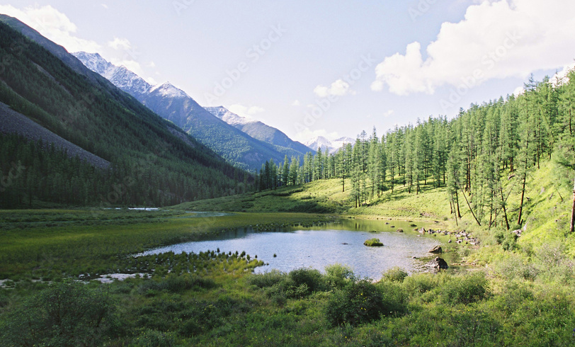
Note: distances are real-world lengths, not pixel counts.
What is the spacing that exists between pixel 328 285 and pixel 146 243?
33.4 m

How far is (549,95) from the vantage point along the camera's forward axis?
244ft

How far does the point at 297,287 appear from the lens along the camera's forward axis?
22.0 metres

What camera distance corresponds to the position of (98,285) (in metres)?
19.7

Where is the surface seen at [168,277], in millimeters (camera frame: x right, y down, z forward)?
(-10687, 9487, 23381)

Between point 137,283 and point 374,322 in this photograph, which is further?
point 137,283

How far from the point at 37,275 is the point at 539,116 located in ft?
324

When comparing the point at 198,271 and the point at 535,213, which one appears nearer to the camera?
the point at 198,271

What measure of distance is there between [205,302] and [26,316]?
10.4 meters

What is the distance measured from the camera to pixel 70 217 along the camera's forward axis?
5933cm

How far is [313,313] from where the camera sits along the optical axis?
55.6 feet

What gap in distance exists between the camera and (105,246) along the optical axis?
36.9 metres

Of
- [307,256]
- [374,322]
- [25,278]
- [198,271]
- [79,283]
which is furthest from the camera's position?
[307,256]

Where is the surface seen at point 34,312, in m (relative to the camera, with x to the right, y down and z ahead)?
(-9.05, 5.00, 9.19)

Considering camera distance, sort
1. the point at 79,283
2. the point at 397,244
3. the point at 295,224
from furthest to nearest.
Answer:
the point at 295,224, the point at 397,244, the point at 79,283

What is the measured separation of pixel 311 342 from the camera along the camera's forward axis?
11899 mm

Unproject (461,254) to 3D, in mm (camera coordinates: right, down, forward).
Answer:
(25672, 12111, 38729)

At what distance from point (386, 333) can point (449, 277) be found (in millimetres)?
13316

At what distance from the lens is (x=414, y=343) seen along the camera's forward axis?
11138mm

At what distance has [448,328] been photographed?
12.3 metres

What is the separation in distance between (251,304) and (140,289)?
29.4ft

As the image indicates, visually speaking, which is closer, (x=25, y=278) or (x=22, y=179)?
(x=25, y=278)

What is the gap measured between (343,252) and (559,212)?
1146 inches
